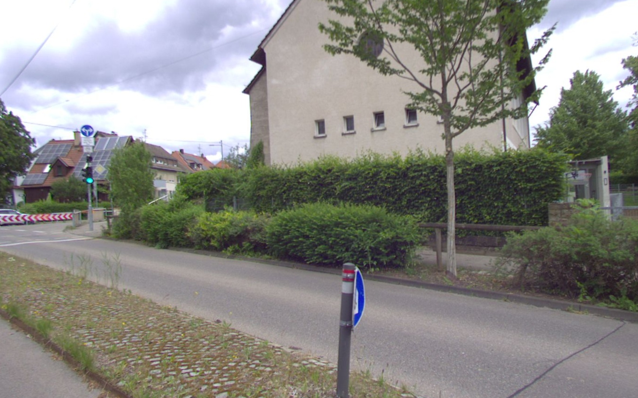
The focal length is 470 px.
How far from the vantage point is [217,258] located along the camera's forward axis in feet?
42.5

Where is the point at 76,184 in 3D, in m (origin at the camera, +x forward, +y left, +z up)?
(50.70, 25.36, 1.53)

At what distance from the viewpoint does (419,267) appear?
9312 mm

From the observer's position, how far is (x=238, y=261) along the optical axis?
12068 mm

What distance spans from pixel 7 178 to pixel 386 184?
6801 centimetres

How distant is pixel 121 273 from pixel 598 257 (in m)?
9.28

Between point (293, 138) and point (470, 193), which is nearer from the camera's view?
point (470, 193)

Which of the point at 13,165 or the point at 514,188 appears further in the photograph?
the point at 13,165

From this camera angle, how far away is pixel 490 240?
1093cm

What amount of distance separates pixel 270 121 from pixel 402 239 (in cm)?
1767

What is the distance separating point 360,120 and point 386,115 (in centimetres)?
132

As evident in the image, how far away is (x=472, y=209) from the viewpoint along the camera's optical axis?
11.4 metres

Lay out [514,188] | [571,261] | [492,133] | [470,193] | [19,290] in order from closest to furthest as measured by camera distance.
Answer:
[571,261] < [19,290] < [514,188] < [470,193] < [492,133]

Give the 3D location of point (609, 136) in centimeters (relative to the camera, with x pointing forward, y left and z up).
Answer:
(4102, -2651, 551)

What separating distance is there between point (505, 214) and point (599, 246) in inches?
194

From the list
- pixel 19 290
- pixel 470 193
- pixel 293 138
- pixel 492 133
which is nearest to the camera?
pixel 19 290

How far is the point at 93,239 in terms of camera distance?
2060 centimetres

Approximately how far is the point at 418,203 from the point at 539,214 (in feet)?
10.8

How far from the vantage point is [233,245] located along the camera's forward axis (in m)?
12.8

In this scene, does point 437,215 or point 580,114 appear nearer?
point 437,215

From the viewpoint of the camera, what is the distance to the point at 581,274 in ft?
21.0

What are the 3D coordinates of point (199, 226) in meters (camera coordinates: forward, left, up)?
(13.80, 3.43, -0.77)

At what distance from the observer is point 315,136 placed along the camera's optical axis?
24356 millimetres
